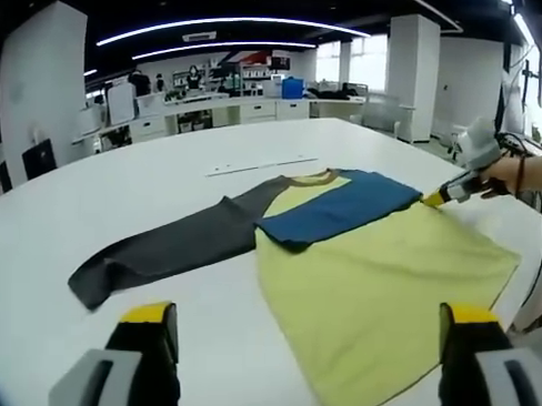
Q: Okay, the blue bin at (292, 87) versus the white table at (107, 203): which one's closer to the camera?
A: The white table sits closer.
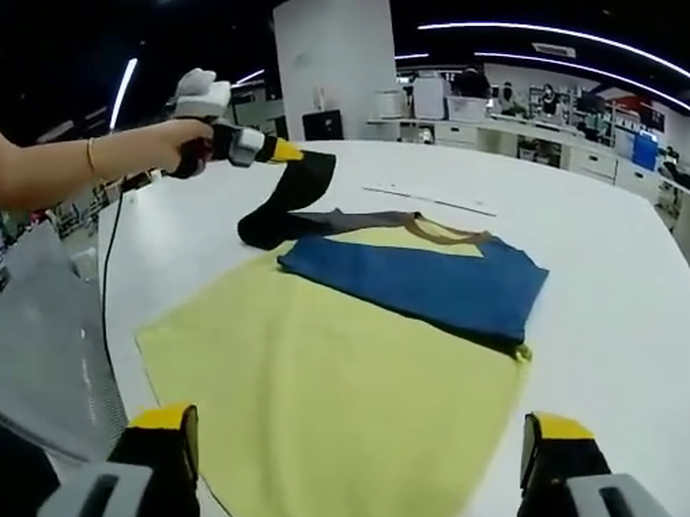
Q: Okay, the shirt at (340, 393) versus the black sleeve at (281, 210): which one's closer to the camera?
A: The shirt sits closer.
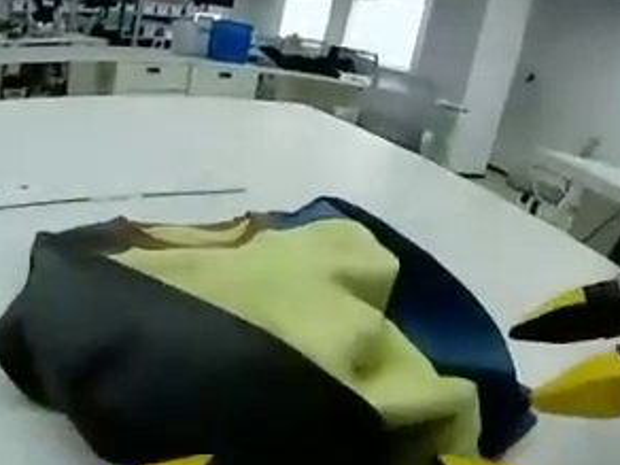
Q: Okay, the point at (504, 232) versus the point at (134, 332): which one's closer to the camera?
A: The point at (134, 332) sits closer.
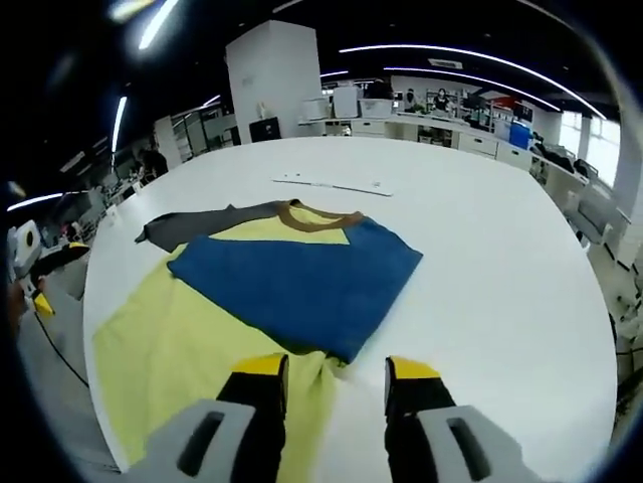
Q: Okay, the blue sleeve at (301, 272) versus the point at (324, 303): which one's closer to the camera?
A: The point at (324, 303) sits closer.
